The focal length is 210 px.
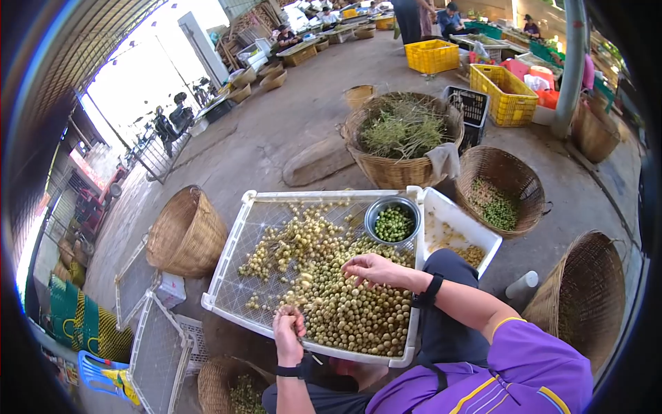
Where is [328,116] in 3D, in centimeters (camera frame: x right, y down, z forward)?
(-2.7, -86.7, 194.8)

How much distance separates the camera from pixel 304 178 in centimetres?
141.9

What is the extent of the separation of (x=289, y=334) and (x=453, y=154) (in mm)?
783

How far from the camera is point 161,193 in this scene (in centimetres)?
253.0

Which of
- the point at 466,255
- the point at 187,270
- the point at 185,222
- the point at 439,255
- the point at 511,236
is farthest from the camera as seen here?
the point at 185,222

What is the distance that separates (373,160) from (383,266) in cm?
50.9

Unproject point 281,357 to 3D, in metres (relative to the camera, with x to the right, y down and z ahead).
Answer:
(-0.093, 0.286, 0.317)

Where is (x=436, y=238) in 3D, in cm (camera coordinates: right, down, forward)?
(50.1, 15.9, 91.8)

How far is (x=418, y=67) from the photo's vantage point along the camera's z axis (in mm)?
1799

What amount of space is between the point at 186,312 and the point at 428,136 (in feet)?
5.837

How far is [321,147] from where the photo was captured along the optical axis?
1.561 m

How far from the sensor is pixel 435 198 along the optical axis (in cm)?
91.8

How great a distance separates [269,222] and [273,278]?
0.256 metres

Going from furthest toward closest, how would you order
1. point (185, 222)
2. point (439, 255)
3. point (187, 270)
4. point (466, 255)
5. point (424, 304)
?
point (185, 222), point (187, 270), point (466, 255), point (439, 255), point (424, 304)

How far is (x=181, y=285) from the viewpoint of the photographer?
4.179 feet

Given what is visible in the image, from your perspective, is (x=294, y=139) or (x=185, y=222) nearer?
(x=185, y=222)

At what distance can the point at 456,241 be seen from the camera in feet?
2.812

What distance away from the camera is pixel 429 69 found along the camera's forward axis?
5.859 feet

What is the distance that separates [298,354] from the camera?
32.8cm

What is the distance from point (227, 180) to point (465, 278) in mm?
1967

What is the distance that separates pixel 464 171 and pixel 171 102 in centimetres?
659.6

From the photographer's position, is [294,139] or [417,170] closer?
[417,170]

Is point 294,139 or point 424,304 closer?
point 424,304
